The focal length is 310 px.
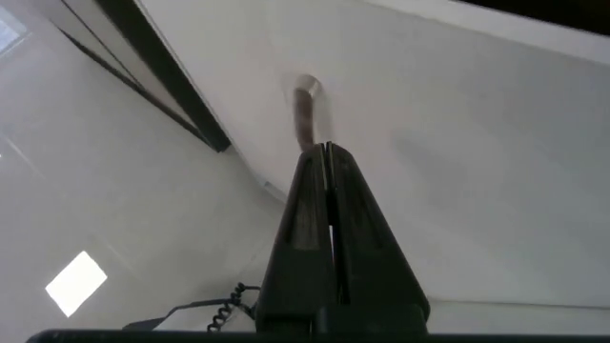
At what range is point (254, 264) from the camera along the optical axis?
2.802ft

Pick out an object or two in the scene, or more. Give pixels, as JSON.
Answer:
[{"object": "door handle", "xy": [305, 107]}]

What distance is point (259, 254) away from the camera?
861 millimetres
